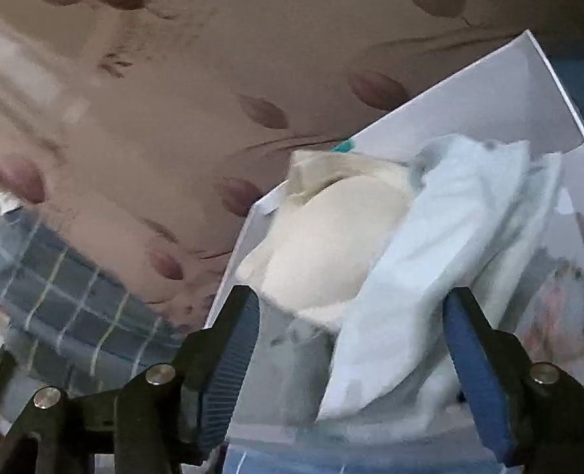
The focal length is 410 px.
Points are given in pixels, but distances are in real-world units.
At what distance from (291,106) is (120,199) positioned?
349 mm

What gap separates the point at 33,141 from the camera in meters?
0.63

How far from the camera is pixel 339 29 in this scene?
38.7 centimetres

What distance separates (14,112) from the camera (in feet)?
1.91

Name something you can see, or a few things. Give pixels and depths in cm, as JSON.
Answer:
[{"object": "box", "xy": [490, 86], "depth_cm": 24.5}]

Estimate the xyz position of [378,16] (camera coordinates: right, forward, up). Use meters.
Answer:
(0.083, 0.357, 0.222)

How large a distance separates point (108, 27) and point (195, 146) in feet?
0.73

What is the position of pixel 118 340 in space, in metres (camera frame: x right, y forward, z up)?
(-0.472, 1.002, -0.286)

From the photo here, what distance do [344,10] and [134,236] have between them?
56.8 cm

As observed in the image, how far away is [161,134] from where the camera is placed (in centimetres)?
58.4

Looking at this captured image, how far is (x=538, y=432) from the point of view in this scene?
2.34 inches

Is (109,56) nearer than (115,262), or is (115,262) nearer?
(109,56)

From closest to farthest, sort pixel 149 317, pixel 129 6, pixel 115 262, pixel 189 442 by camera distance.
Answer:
pixel 189 442 → pixel 129 6 → pixel 115 262 → pixel 149 317

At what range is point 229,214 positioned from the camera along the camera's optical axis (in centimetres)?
65.8

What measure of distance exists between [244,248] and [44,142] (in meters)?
0.50

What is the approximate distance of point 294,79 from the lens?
473 millimetres

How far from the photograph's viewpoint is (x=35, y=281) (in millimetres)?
978

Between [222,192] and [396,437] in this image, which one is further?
[222,192]
